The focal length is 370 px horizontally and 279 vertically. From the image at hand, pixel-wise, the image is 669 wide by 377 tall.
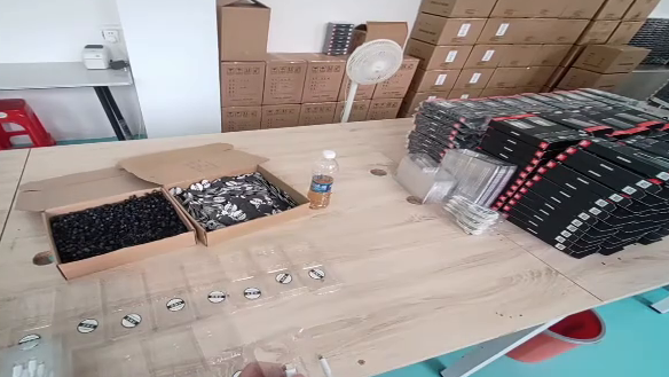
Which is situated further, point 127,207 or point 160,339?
point 127,207

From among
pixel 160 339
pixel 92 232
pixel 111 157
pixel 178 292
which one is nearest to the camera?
pixel 160 339

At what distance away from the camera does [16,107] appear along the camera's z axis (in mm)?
2051

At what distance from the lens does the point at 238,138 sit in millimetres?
1345

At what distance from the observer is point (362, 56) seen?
1.968 m

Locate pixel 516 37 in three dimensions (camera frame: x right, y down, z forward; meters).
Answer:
(1.394, -1.574, 3.332)

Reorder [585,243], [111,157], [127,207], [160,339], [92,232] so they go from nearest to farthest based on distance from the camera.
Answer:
[160,339], [92,232], [127,207], [585,243], [111,157]

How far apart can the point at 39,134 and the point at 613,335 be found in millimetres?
3502

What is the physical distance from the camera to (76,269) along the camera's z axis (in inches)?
26.59

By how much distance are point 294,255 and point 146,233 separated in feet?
1.173

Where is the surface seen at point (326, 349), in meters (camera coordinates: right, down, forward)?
(-0.015, 0.382, 0.637)

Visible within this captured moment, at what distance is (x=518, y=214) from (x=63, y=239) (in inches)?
46.39

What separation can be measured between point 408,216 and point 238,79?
187.6 cm

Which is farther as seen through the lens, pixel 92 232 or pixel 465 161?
pixel 465 161

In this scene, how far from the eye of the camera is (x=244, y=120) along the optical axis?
2684 mm

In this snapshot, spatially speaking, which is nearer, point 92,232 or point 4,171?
point 92,232

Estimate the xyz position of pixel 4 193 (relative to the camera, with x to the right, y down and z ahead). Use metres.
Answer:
(-0.950, 0.016, 0.901)

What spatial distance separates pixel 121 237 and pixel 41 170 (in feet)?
1.801

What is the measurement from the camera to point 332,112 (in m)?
2.951

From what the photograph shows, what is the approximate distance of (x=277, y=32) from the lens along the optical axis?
8.391 feet

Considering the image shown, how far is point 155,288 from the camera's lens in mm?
675

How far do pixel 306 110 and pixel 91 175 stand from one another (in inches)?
81.62

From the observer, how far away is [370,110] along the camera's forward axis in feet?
10.758
